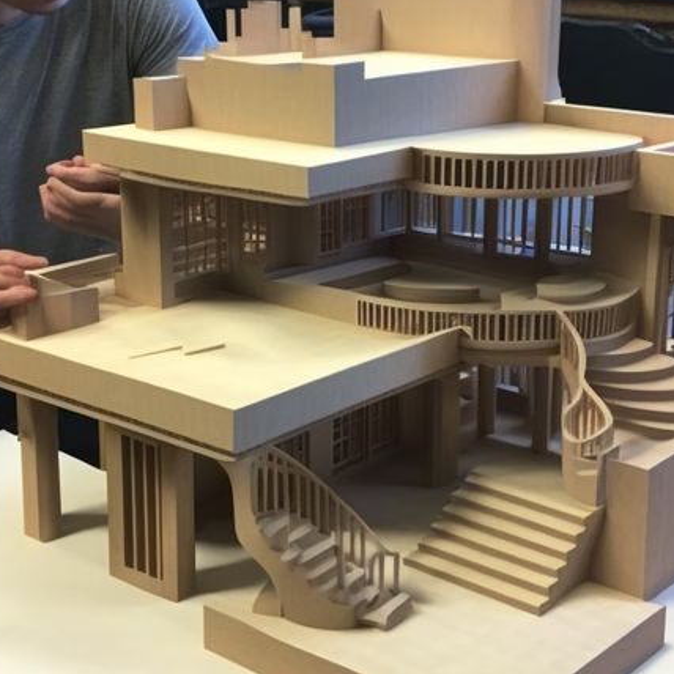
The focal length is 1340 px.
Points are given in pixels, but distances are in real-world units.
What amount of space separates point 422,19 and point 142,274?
615mm

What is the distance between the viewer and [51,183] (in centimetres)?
206

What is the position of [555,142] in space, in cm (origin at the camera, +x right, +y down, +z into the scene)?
(29, -26, 178)

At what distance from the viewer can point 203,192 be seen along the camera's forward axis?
5.68 feet

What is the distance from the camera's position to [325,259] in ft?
6.34

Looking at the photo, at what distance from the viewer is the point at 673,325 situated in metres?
1.99

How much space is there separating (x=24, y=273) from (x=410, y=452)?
0.62m

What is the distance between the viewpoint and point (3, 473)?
78.4 inches

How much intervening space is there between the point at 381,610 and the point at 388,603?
0.02 metres

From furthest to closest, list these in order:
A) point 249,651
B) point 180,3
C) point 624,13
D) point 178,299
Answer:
point 624,13 > point 180,3 > point 178,299 > point 249,651

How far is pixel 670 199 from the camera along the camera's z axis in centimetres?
176

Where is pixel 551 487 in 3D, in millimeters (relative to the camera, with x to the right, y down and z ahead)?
(271, 189, 1704)

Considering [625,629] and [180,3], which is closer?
[625,629]

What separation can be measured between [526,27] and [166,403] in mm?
849

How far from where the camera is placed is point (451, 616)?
1.53 m

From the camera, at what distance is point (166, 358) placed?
1593 millimetres

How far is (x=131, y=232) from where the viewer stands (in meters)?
1.80

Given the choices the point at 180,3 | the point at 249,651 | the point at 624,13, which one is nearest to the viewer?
the point at 249,651

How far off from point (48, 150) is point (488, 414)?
116cm

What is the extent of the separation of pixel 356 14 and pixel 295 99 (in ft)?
1.40

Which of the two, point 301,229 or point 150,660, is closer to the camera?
point 150,660

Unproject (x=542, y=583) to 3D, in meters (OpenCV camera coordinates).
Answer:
(0.24, 0.28, 1.56)

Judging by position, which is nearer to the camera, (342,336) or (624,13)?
(342,336)
